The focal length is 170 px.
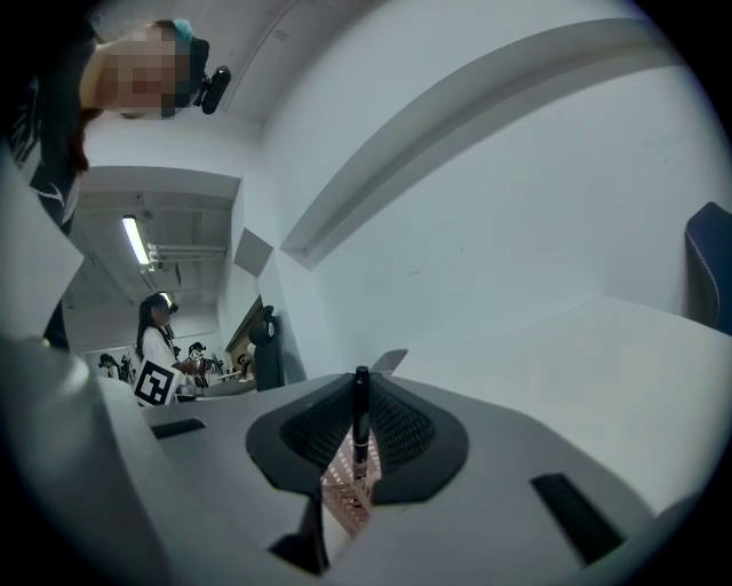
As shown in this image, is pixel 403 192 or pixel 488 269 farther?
pixel 403 192

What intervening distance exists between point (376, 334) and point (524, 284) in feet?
1.860

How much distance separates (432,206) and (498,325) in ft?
1.419

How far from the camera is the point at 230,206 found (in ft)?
6.957

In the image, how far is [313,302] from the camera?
0.951 m

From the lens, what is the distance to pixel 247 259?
100.7cm

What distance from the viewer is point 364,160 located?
556 millimetres

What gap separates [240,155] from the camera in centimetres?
102.0

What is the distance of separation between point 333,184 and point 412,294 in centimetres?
53.3

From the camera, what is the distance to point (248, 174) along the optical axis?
93.8 cm

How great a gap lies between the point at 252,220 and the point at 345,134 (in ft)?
2.288

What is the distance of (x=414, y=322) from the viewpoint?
61.4 cm

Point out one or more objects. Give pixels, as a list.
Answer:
- pen holder [347,495]
- marker [359,418]

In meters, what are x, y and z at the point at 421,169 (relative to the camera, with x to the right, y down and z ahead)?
(0.198, -0.430, 0.534)

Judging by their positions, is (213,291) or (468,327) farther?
(213,291)

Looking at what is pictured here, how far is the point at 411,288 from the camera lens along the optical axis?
61.3 cm

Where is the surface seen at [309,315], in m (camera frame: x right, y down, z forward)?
(-0.309, 0.141, 0.900)
